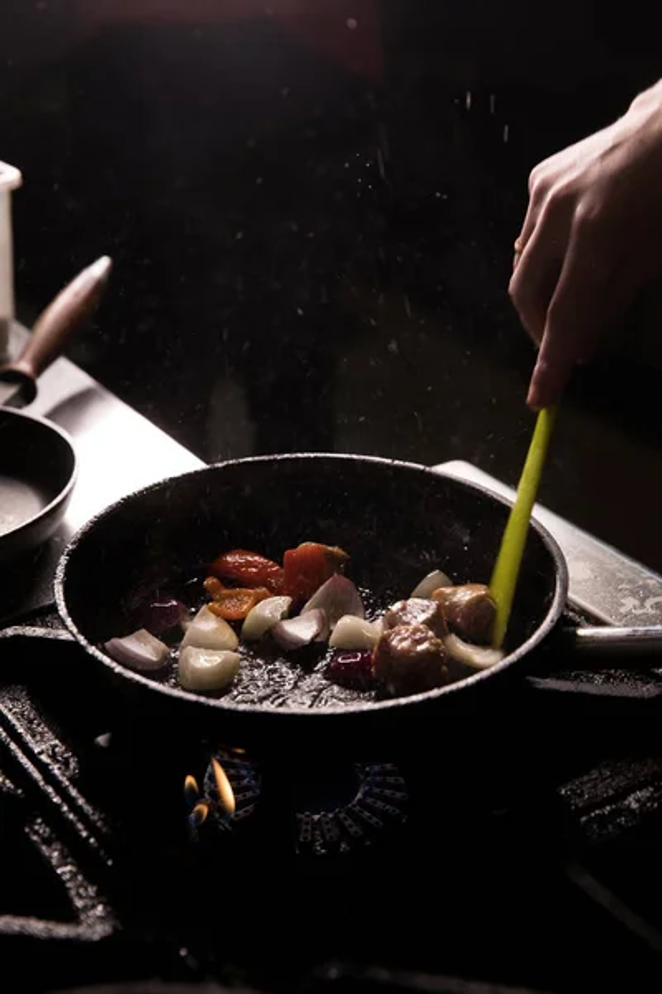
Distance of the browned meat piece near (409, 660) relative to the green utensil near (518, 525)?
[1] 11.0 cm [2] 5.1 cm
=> [1]
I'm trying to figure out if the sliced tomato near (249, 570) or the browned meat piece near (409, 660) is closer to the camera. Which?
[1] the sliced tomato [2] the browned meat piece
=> [2]
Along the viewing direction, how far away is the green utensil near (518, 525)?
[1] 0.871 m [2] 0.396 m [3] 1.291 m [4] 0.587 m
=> [1]
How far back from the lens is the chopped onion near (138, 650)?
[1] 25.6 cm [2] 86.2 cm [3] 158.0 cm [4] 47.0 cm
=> [2]
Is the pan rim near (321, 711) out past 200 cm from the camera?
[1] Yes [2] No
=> [2]
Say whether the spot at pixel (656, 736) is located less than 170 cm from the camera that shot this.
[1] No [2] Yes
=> [2]
